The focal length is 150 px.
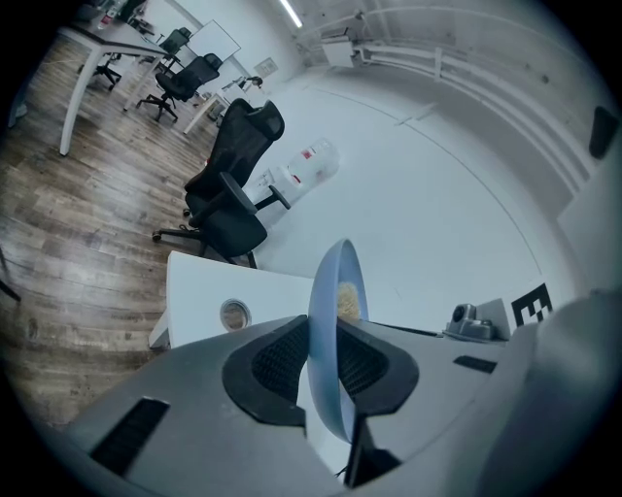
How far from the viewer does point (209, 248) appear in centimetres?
95.1

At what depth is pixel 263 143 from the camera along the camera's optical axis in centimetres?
87.5

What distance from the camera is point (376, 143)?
3.793 feet

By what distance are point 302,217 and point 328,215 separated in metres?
0.245

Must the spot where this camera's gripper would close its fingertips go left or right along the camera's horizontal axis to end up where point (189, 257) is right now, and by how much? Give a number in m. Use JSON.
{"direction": "left", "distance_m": 0.219}

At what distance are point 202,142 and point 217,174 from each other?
2018 mm

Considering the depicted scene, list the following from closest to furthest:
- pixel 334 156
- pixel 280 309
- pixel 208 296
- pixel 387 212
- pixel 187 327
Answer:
pixel 187 327
pixel 208 296
pixel 280 309
pixel 387 212
pixel 334 156

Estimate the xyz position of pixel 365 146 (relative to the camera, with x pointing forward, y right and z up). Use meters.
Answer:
(1.194, 0.484, 0.951)

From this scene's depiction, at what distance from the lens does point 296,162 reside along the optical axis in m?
1.171

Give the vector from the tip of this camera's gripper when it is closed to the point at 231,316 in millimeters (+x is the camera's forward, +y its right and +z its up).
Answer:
(109, -151, -69)

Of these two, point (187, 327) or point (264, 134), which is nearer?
point (187, 327)

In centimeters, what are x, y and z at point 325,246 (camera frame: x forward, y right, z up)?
(112.2, 7.9, -0.1)

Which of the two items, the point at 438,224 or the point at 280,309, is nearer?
the point at 280,309

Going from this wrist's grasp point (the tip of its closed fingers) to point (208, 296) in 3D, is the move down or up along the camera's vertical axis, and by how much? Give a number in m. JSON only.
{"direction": "down", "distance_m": 0.029}

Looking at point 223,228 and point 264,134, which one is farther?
point 264,134

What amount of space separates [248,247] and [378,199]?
0.984 metres

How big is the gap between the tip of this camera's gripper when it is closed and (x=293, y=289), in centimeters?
35.4

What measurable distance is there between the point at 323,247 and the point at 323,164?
0.737 metres

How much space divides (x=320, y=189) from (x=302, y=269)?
2.374 feet

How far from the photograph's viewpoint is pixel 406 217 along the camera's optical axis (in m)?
0.915

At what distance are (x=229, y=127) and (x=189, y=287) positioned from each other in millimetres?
804

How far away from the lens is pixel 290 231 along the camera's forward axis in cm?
130.0

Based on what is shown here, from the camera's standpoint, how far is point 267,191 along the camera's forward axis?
45.82 inches

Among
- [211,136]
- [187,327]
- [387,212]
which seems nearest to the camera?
[187,327]

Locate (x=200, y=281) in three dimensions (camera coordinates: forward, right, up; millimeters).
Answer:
(202, -187, -59)

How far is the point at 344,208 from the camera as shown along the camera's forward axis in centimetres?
113.4

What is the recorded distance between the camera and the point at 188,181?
1.184m
